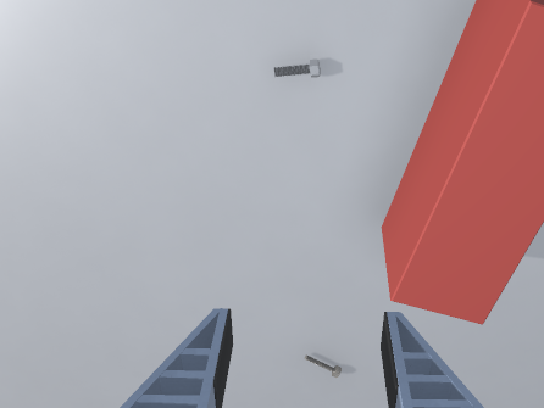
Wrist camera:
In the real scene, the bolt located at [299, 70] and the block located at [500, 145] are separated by 130 millimeters, point to point.
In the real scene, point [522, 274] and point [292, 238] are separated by 173 millimeters, point to point.
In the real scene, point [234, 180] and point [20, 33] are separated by 156 millimeters, point to point.
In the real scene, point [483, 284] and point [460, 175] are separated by 71 millimeters, point to point.
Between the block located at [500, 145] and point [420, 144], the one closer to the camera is the block located at [500, 145].
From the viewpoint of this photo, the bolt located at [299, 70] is 343 millimeters away.
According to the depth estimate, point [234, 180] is 391 millimeters from the camera.
